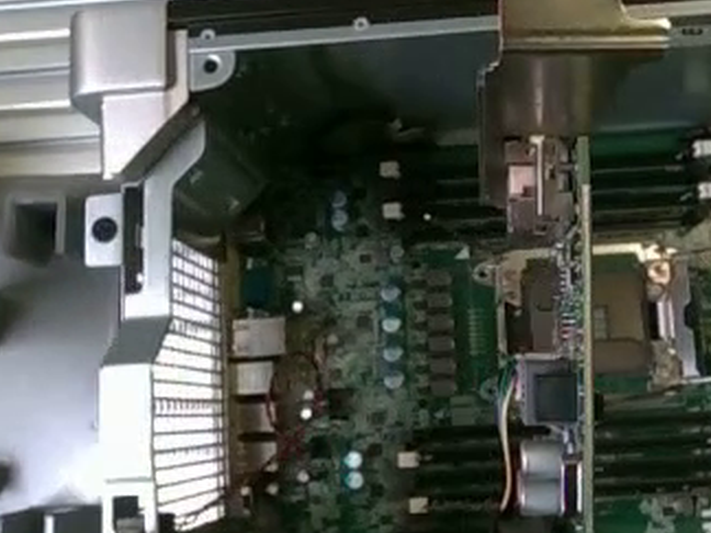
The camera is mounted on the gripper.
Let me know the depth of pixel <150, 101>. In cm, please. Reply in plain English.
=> Roughly 29.0 cm.
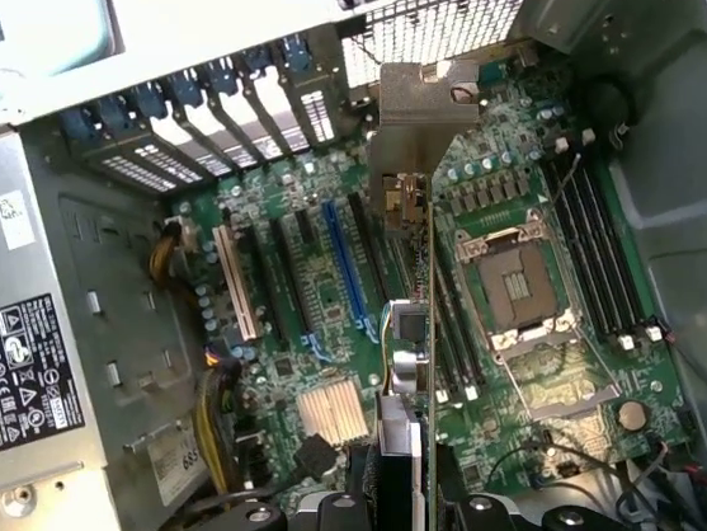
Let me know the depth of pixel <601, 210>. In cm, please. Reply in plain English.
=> Roughly 36.4 cm.
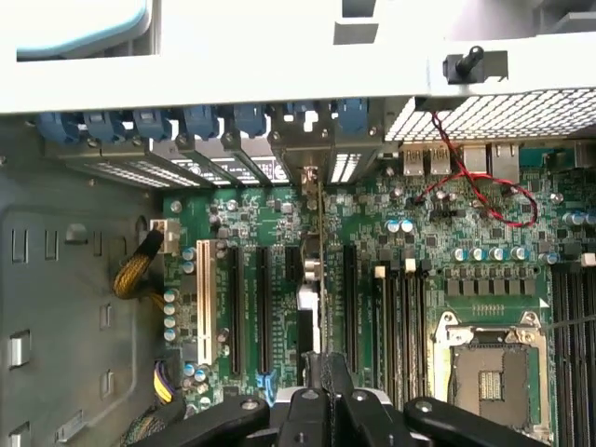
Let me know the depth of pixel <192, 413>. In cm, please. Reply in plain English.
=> Roughly 26.4 cm.
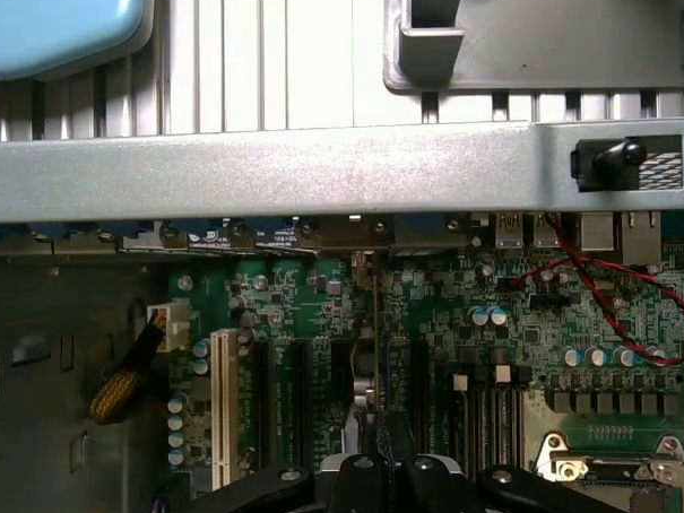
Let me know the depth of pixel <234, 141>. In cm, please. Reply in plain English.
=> Roughly 8.7 cm.
